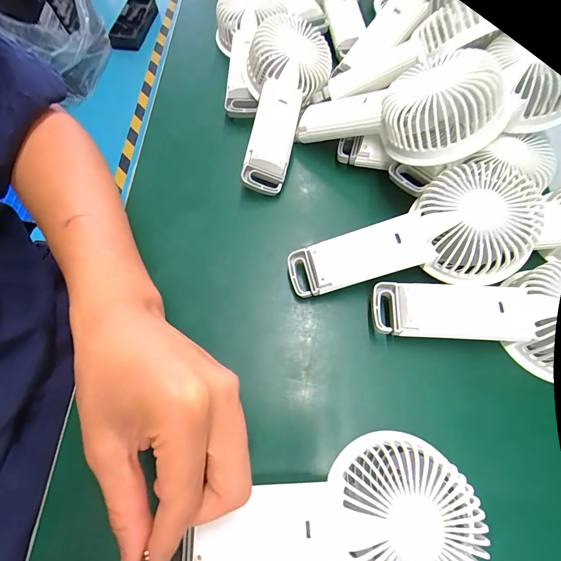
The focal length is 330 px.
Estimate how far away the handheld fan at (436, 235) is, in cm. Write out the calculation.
Edges: (289, 256), (539, 235)
Actual span ≈ 19.5 cm
Span in the image = √((539 - 289)² + (256 - 235)²) = 251 px
Depth = focal length × actual span / span in the image = 330 × 19.5 / 251 = 25.6 cm
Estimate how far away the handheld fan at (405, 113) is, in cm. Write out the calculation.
Edges: (296, 139), (497, 61)
Actual span ≈ 18.4 cm
Span in the image = √((497 - 296)² + (139 - 61)²) = 216 px
Depth = focal length × actual span / span in the image = 330 × 18.4 / 216 = 28.1 cm
